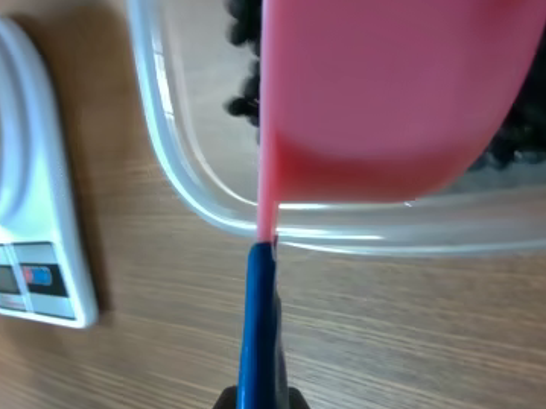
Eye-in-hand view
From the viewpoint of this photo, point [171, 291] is 0.281 m away.
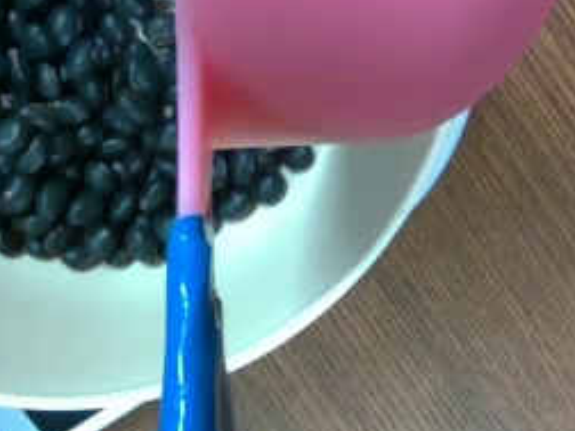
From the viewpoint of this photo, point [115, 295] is 0.194 m away.
